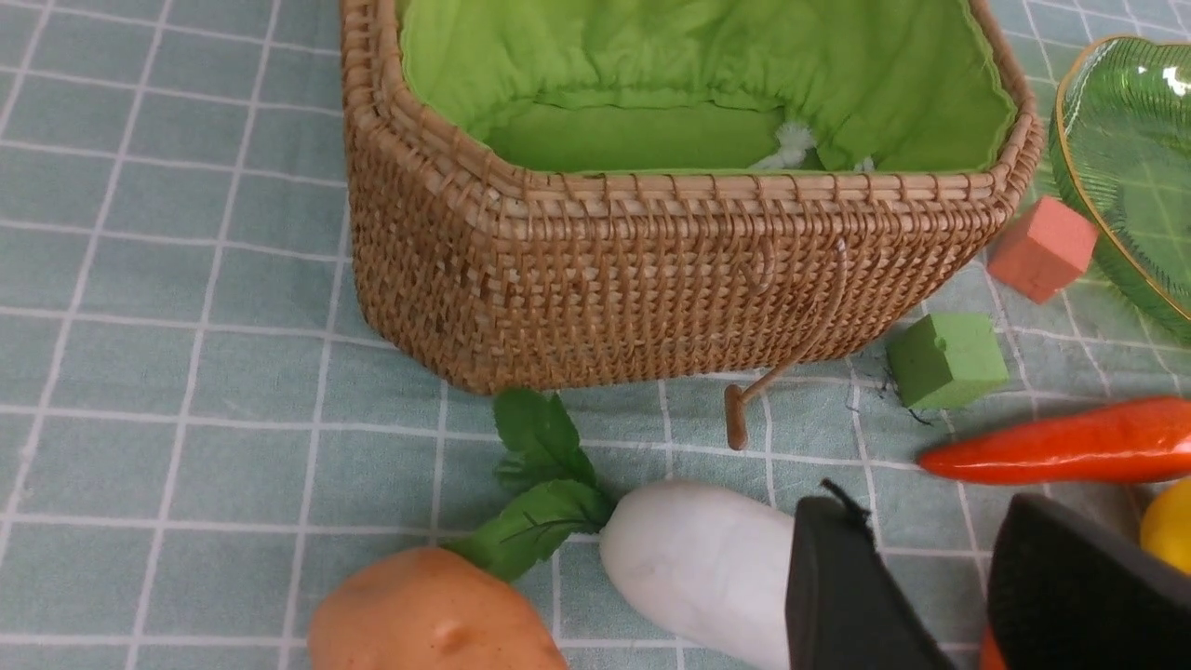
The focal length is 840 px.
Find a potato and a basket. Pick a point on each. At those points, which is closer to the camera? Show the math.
Potato: at (420, 615), depth ≈ 25.3 cm
Basket: at (547, 280), depth ≈ 28.3 cm
Comparison: 25.3 < 28.3
Closer: potato
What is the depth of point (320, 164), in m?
0.387
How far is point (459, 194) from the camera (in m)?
0.258
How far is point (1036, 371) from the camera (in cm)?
43.6
